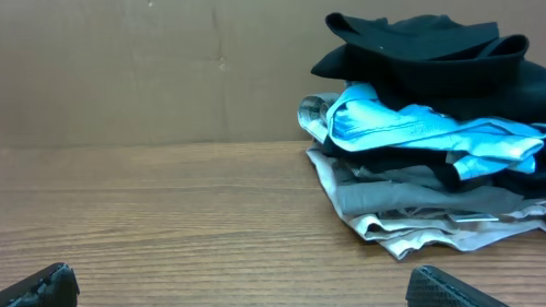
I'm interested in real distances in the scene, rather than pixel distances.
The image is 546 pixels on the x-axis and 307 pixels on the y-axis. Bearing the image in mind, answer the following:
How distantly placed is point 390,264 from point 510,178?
14.0 cm

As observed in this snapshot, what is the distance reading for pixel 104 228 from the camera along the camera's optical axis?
1.376 ft

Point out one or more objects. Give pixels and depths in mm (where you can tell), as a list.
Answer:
- black T-shirt [441,62]
- light blue garment [408,127]: 342 mm

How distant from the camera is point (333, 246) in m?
0.383

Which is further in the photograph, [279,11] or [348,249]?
[279,11]

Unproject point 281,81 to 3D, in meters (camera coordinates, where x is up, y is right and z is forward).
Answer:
(0.121, 0.012, 0.600)

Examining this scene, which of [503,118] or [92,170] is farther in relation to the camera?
[92,170]

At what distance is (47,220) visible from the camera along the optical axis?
439 mm

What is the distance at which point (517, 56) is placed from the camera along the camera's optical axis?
289mm

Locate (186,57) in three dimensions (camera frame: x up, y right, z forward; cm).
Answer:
(16.1, -14.6, 58.2)

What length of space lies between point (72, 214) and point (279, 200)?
0.275m

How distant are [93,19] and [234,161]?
328 mm

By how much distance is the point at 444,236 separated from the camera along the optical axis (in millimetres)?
368

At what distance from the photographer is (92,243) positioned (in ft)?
1.299

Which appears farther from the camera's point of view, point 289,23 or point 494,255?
point 289,23

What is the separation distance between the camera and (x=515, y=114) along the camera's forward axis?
33.6cm

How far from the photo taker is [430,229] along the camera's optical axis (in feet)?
1.207

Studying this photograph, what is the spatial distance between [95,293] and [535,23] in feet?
2.264
